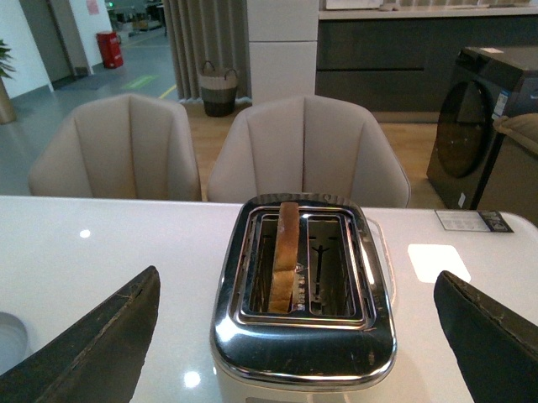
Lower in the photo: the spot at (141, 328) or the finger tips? the spot at (141, 328)
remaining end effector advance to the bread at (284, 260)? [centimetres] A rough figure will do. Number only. 15
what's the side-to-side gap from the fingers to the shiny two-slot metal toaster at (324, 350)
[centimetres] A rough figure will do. right 3
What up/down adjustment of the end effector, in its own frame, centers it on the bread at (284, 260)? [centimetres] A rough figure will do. down 12
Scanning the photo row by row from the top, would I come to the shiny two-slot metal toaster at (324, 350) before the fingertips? no
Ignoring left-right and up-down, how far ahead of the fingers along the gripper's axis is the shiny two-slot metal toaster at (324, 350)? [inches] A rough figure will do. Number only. 3
